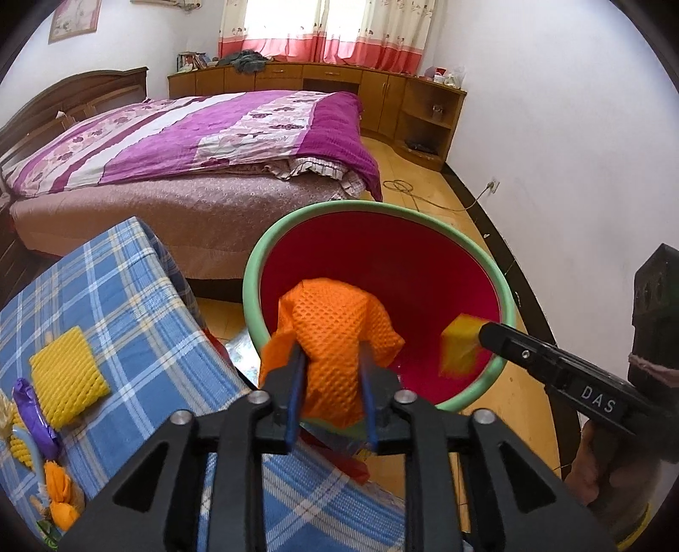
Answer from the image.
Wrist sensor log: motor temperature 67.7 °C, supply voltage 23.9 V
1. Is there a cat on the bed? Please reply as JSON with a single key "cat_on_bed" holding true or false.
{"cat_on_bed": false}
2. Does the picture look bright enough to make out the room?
Yes, the room is well lit, with bright daylight coming through the window.
3. Give the depth of the blue plaid cloth at (127,306) relative to the camera. (in centimetres) Round it. Just the number.
20
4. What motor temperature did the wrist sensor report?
The motor temperature was 67.7 °C.
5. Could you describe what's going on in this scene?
A black gripper is in front of a red tub with a green rim, with a bumpy orange cloth-like item between its jaws. To the left, a blue plaid cloth holds a yellow textured square and several small colourful items. Behind are a bed with a purple and white striped cover, wooden cabinets and a curtained window.
